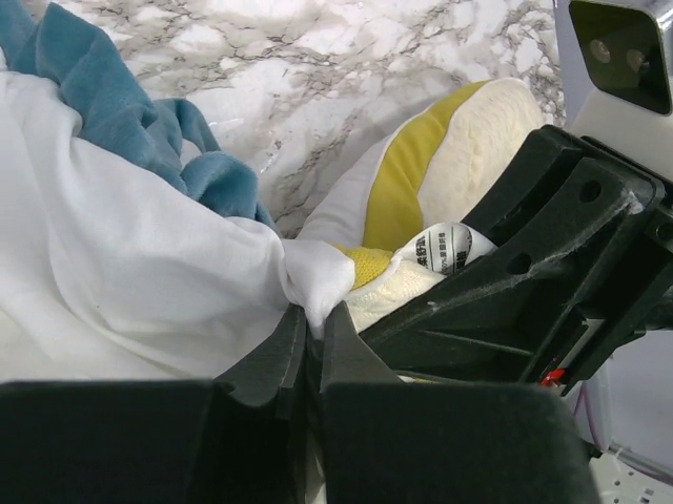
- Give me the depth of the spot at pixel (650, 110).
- 0.143 m
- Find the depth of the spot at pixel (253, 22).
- 0.358 m
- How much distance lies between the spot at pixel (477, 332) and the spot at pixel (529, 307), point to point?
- 0.023 m
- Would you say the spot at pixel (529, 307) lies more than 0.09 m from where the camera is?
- yes
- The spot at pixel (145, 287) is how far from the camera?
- 0.155 m
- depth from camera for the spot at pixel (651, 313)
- 0.169 m
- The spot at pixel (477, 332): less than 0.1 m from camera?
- no
